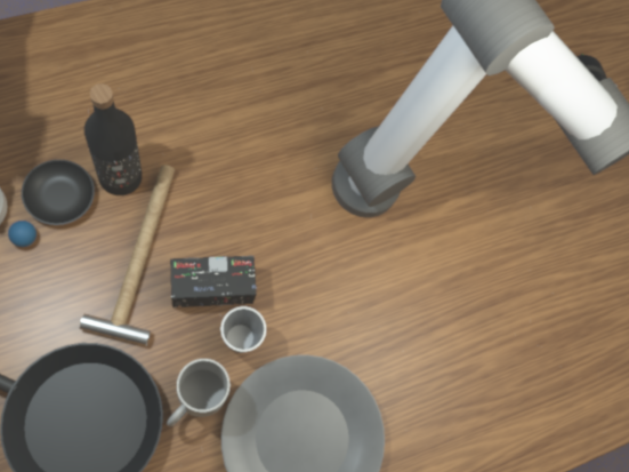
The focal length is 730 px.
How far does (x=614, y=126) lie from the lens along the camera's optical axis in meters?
1.03

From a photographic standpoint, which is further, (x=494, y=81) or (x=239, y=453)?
(x=494, y=81)

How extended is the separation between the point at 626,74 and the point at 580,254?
42.7 centimetres

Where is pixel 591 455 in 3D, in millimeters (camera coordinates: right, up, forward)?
(486, -384, 1283)

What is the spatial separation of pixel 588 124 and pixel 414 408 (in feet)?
1.81

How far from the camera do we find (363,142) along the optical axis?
124.1 cm

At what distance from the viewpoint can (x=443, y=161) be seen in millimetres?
1411

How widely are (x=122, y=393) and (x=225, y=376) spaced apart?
18.5 cm

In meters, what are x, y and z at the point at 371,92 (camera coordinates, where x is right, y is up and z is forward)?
(0.111, 0.280, 1.432)

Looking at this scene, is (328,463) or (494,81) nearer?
(328,463)

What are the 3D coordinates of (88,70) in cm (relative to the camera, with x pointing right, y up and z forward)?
(-41.5, 30.4, 135.0)

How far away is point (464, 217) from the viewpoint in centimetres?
138.2

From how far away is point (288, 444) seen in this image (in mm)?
1202

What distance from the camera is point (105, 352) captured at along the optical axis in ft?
3.85

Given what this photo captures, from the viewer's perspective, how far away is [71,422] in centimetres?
115.9

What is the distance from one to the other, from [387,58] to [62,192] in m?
0.67

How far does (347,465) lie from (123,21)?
2.973ft

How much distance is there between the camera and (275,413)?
1.21 meters

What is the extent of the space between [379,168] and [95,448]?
2.093ft

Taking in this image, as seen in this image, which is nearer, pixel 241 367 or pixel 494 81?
pixel 241 367

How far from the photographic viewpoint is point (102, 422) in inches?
45.92
